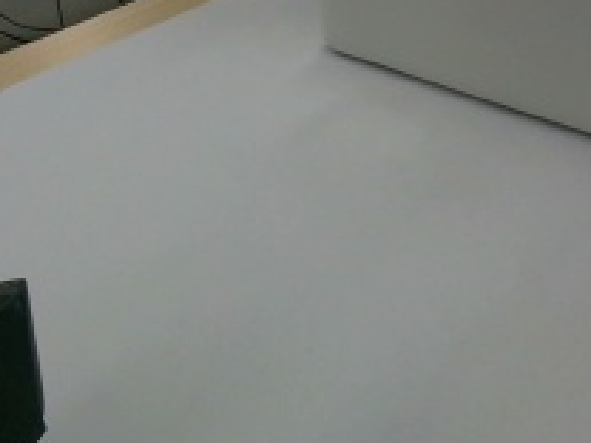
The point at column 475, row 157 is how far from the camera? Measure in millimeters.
335 mm.
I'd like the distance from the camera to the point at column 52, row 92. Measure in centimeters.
39.6 cm.
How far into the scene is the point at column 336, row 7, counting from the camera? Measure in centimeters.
40.1 cm.
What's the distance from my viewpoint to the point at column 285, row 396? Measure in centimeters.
21.8 cm.
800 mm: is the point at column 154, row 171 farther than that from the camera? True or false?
False.
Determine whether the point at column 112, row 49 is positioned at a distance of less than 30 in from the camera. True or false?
True.
